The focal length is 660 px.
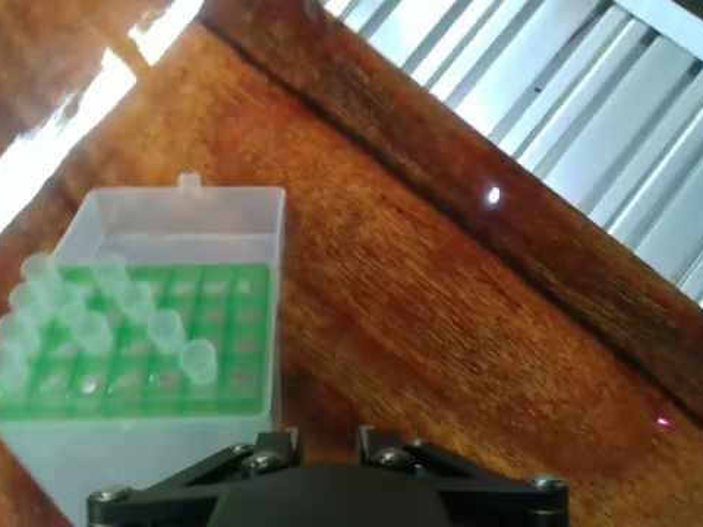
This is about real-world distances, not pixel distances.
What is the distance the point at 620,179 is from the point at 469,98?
0.120 m

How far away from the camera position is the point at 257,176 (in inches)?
18.13

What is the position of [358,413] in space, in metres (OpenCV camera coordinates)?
(0.004, 0.101, 0.446)

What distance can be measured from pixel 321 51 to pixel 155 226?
0.170m

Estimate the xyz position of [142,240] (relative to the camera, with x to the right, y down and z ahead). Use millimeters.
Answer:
(-142, -15, 448)

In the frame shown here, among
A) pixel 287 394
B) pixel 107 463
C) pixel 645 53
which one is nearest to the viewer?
pixel 107 463

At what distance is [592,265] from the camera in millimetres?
462

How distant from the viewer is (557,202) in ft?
1.529

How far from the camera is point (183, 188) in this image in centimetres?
45.1

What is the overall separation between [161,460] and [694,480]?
349mm

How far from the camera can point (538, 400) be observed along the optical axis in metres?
0.451

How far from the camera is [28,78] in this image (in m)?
0.461

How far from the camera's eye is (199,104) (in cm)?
46.4

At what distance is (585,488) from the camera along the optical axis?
446 millimetres

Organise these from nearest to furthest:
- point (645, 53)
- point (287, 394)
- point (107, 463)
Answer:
point (107, 463), point (287, 394), point (645, 53)

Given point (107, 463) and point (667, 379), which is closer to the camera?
point (107, 463)

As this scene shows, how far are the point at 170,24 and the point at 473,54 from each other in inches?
8.56

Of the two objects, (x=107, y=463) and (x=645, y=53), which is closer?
(x=107, y=463)

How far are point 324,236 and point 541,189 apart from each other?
156mm

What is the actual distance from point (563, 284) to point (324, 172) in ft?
0.600

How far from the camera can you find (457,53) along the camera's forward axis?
0.476 metres

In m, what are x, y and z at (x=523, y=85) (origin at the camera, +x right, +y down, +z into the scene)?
(0.123, -0.127, 0.475)

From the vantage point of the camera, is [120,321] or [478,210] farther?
[478,210]
